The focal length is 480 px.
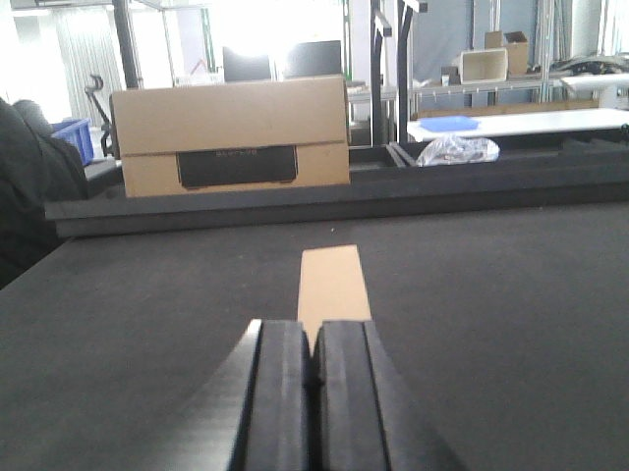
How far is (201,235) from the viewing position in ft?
3.238

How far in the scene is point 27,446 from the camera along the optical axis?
17.97 inches

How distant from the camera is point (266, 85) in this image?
0.956 m

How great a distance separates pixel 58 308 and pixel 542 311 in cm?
66.8

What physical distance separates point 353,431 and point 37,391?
22.61 inches

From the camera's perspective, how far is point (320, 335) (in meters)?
0.102

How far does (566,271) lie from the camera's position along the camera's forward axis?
708mm

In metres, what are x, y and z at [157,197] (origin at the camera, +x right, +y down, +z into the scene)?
(-0.294, -0.031, 0.983)

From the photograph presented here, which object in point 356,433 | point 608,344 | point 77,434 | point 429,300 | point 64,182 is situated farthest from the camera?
point 64,182

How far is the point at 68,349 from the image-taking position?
2.017 ft

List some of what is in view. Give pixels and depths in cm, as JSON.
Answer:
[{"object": "dark printed panel", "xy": [238, 168], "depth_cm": 99.5}]

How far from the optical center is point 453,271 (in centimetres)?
73.4

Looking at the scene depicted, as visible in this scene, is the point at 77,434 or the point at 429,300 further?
the point at 429,300

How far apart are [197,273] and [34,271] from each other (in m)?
0.316

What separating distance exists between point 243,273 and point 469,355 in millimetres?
381

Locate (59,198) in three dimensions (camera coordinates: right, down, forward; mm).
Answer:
(-590, -35, 1185)

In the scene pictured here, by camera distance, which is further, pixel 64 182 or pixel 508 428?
pixel 64 182

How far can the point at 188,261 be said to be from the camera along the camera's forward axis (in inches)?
33.81
